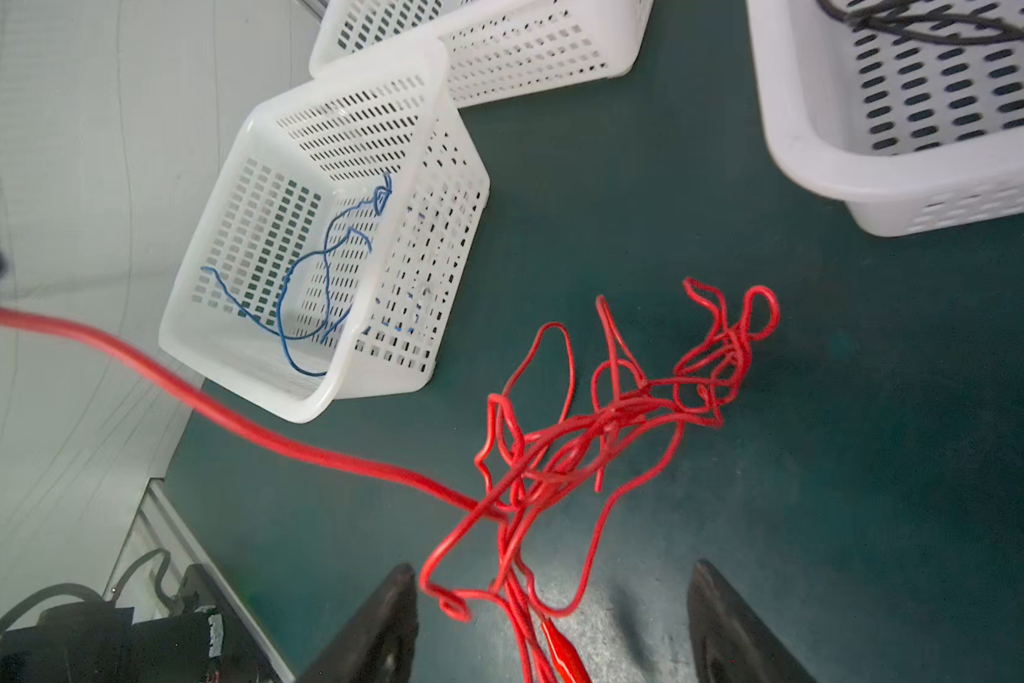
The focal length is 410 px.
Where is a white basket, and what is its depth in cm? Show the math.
Location: (251, 386)
Edges: (273, 413), (405, 35)
Size in pixels = sqrt((405 - 273)^2 + (413 - 35)^2) = 400 px
True size ≈ 27.3 cm
Depth = focal length * true size / size in pixels = 410 * 27.3 / 400 = 28.0 cm
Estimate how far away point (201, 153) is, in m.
0.58
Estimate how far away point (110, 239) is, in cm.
52.1
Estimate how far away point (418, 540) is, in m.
0.31
